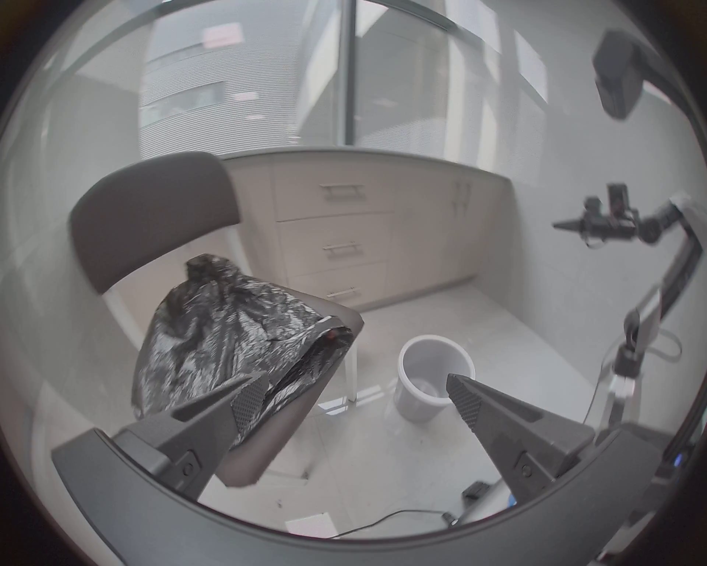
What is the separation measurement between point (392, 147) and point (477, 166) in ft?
1.913

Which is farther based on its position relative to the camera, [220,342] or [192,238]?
[192,238]

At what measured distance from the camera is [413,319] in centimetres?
100.4

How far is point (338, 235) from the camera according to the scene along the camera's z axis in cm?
70.8

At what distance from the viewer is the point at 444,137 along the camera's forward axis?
1.104m

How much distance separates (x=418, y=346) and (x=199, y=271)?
2.112 feet

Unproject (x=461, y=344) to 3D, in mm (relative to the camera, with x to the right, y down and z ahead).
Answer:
(539, 310, 849)

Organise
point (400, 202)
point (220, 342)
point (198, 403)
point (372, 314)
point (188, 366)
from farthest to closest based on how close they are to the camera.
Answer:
1. point (372, 314)
2. point (400, 202)
3. point (220, 342)
4. point (188, 366)
5. point (198, 403)

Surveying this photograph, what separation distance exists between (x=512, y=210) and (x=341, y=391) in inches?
51.53

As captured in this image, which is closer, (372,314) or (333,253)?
(333,253)

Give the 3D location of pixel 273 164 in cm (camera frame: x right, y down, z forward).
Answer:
(-24.5, -36.0, 50.1)

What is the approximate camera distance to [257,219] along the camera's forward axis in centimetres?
57.2

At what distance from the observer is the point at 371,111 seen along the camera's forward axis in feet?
2.890

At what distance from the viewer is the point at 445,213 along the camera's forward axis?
0.831m

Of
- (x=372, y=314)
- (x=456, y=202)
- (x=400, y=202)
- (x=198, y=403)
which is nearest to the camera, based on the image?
(x=198, y=403)

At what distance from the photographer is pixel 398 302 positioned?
1.126 meters

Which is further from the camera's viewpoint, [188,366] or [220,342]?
[220,342]

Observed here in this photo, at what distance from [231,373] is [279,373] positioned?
0.087m

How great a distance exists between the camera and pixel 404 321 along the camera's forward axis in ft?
3.243

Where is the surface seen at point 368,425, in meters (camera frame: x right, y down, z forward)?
(0.050, 0.491, 0.556)

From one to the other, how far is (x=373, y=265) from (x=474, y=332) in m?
0.665

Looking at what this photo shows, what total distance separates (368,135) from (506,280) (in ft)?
4.068

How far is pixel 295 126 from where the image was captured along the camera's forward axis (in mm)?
796
